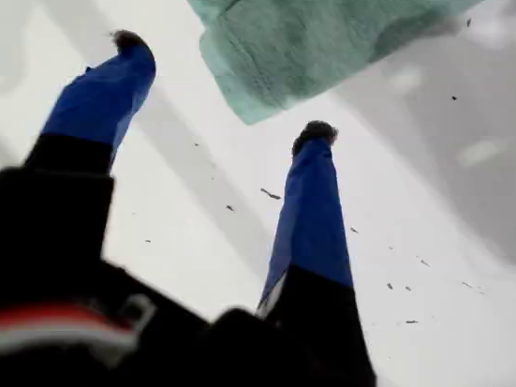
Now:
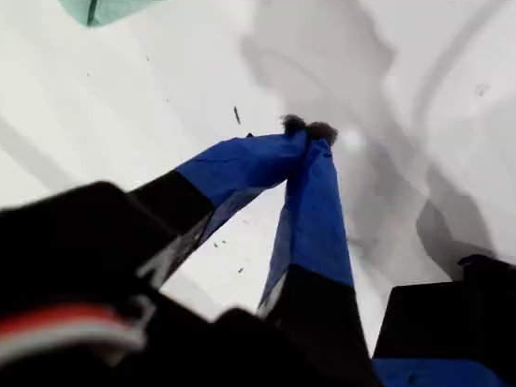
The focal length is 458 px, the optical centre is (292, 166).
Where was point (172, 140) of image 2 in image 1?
[433, 212]
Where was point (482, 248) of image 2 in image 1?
out of view
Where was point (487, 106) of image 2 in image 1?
out of view
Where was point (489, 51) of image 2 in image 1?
out of view
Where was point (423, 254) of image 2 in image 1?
out of view
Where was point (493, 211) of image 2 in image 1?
out of view
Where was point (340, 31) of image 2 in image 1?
out of view
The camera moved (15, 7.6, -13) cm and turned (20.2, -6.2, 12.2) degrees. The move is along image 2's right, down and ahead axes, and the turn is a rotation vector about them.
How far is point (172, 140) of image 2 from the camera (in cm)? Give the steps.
Same point in image 1: (433, 212)
Lens distortion: small
Without the rotation = (433, 212) rotated by (-20.2, 6.2, -12.2) degrees = (532, 351)
Parallax in x = 532 - 172 = 360 px
Pixels from centre = 532 - 292 = 240 px
Depth = (focal length × move right - pixels from centre × move ahead) / parallax = (458 × 15 - 240 × (-13)) / 360 = (6870 - (-3120)) / 360 = 9990 / 360 = 27.8 cm
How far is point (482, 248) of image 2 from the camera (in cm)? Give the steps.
Same point in image 1: out of view, so can't triangulate
Depth ≈ 23.2 cm
